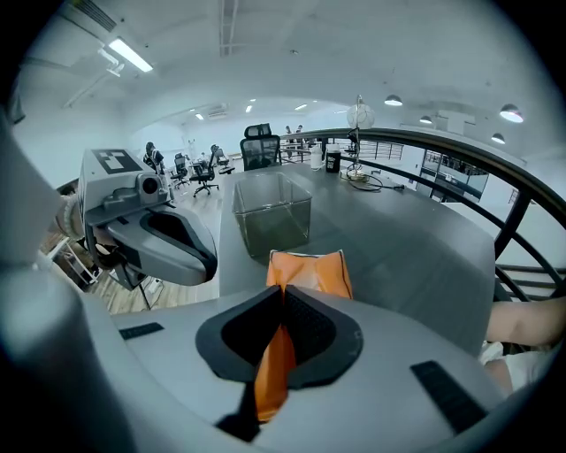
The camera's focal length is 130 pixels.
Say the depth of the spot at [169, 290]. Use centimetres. 101.9 cm.
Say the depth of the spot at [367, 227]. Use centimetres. 28.4 cm.
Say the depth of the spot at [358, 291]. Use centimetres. 16.7 cm.
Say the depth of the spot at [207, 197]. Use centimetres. 275.7 cm.
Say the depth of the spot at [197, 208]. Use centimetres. 236.6 cm.
